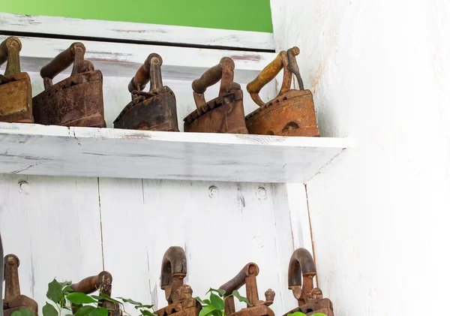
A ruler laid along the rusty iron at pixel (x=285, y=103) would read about 0.7 feet.
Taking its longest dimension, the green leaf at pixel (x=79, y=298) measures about 0.2 feet.
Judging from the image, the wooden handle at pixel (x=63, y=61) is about 0.4 feet long.
